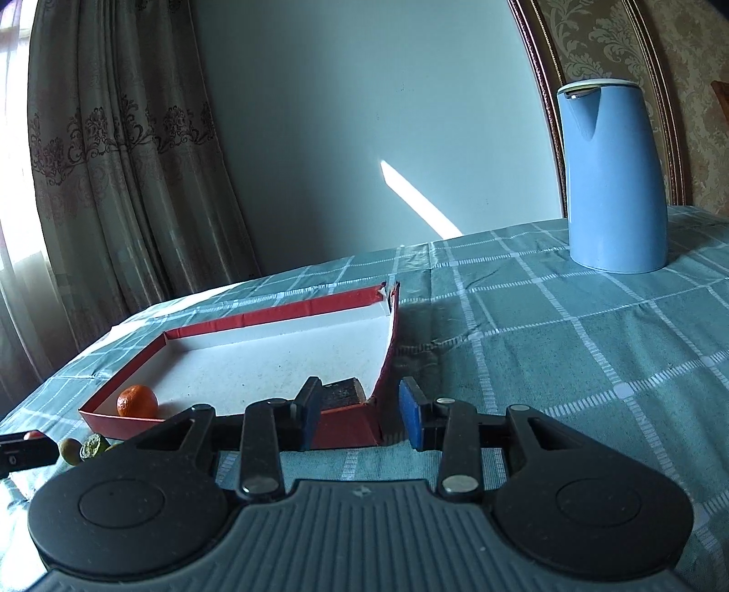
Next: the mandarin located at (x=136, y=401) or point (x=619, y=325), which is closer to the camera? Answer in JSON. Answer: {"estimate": "point (x=619, y=325)"}
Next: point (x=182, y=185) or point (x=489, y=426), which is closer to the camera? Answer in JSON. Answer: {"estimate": "point (x=489, y=426)"}
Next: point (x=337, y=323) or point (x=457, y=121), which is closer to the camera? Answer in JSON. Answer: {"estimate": "point (x=337, y=323)"}
